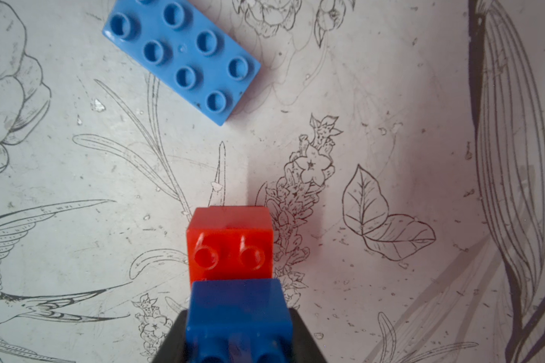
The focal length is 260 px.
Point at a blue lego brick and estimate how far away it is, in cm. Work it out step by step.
Pixel: (156, 26)
Edge pixels: (153, 74), (202, 14)
Apparent size = sqrt((202 - 153)^2 + (74 - 14)^2) = 77 px
Physical size ≈ 3.1 cm
Distance from the camera = focal length * physical size / apparent size = 260 * 3.1 / 77 = 10.5 cm
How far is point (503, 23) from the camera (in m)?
0.121
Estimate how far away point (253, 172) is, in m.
0.145
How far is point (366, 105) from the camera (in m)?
0.133
